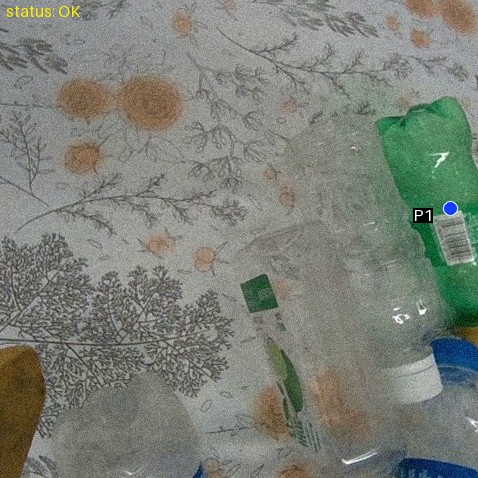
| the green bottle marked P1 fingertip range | 8.6 in |
